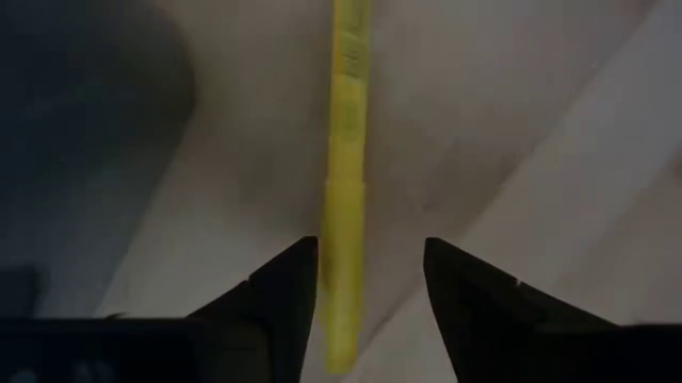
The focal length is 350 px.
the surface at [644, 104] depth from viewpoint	5 in
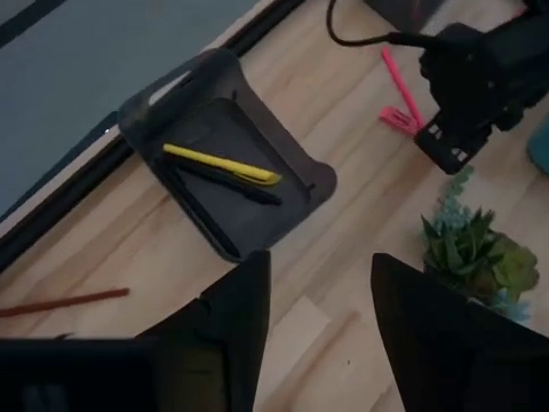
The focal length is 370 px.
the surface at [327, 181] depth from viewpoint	15 in
